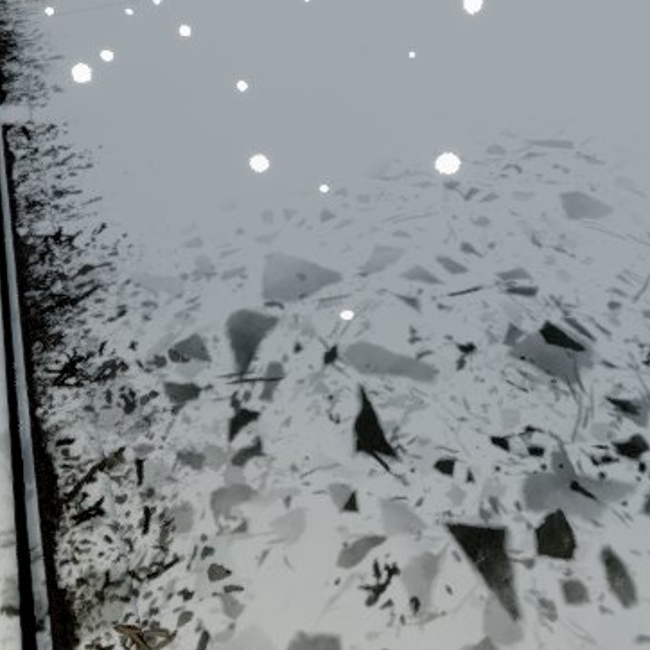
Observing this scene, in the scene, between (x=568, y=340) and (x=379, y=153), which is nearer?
(x=568, y=340)

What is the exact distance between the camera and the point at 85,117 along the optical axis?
23.4ft

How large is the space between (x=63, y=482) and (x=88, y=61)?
757 cm

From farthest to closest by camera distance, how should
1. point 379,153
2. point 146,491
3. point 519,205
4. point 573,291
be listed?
point 379,153 → point 519,205 → point 573,291 → point 146,491

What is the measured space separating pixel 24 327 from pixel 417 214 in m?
3.15

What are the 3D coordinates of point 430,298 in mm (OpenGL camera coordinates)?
(770, 204, -4123)

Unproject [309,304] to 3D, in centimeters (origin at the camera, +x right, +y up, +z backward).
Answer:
(-10, 17, -422)

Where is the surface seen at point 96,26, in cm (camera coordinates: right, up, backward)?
(-410, 540, -1005)

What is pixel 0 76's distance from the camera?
8313mm

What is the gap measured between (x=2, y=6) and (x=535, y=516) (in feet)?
44.6

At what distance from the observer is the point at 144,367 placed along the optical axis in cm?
397

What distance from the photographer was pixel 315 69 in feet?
24.9

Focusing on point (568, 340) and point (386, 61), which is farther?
point (386, 61)

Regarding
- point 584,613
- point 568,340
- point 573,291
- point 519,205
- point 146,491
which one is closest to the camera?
point 584,613

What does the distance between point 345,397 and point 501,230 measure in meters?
2.06

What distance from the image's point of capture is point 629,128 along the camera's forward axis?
18.2ft

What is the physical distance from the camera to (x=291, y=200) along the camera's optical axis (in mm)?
5246

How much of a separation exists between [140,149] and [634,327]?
5213mm

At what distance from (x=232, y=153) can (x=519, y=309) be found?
3.59 meters

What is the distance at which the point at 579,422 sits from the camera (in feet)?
10.7

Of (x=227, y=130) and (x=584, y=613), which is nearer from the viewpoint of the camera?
(x=584, y=613)

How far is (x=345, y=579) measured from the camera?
286 centimetres

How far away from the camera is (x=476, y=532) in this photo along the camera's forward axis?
9.59 ft
